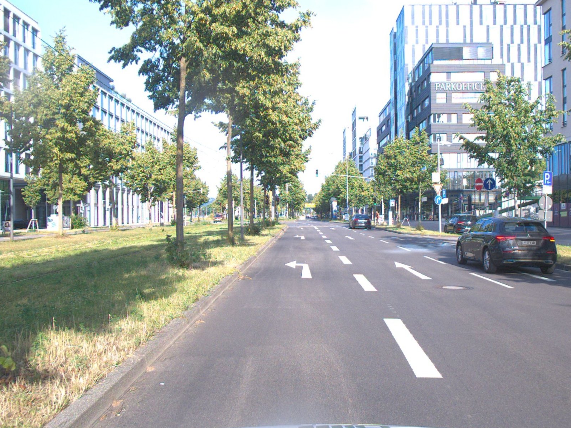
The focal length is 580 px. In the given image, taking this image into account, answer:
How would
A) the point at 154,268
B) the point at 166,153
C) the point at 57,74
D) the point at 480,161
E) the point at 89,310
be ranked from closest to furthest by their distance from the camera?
the point at 89,310, the point at 154,268, the point at 480,161, the point at 57,74, the point at 166,153

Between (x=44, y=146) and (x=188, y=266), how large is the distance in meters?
21.6

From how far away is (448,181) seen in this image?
4377 cm

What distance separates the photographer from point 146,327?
6.72 metres

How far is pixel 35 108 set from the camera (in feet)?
109

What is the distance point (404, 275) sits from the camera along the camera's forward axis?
565 inches

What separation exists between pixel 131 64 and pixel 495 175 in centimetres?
1565

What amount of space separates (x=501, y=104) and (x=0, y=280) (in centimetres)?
1997

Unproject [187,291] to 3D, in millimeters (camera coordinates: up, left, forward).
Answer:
(-1259, 1652, 9906)

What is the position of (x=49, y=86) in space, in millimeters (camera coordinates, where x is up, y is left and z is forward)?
(6966, 13491, 33806)

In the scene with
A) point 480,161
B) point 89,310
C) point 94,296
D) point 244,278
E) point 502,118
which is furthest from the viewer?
point 480,161

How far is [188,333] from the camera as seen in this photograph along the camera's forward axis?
746 centimetres

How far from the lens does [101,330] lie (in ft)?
22.2

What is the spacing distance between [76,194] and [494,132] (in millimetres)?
50259

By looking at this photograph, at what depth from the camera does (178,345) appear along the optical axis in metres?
6.68

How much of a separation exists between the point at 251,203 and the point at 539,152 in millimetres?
16754

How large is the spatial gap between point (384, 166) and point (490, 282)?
4084 cm

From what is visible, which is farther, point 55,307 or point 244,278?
point 244,278

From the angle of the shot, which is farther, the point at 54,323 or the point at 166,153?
the point at 166,153

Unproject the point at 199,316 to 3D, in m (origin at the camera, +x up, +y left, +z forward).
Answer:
(-1.38, 1.21, 8.24)

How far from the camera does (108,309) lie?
26.6 feet

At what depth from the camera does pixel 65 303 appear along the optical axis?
893 cm

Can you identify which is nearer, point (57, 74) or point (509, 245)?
point (509, 245)
